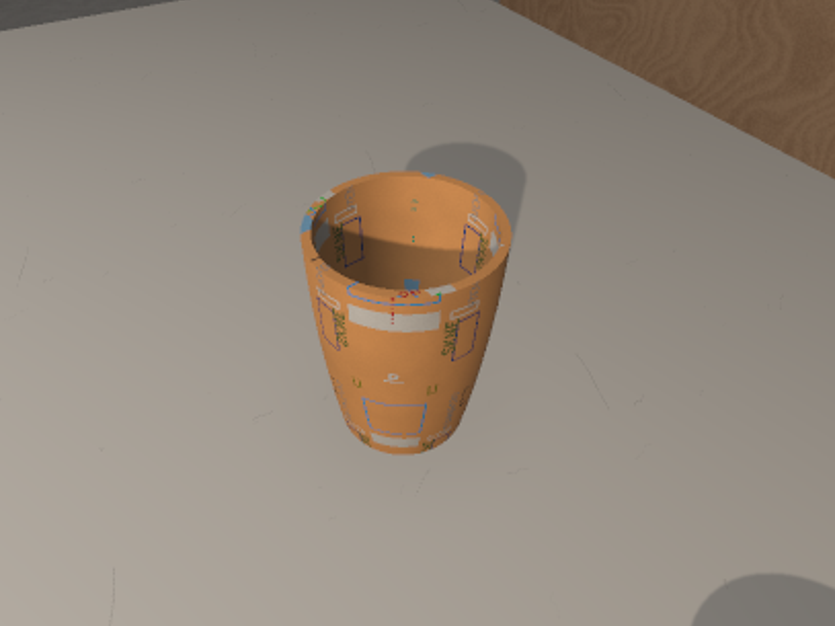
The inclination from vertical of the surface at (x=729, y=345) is 90°.
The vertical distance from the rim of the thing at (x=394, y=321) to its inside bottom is 3.7 in.
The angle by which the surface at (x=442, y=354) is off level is 87°.
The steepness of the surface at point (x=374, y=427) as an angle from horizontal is 82°.
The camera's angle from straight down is 47°.
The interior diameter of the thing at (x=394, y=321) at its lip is 2.7 in.
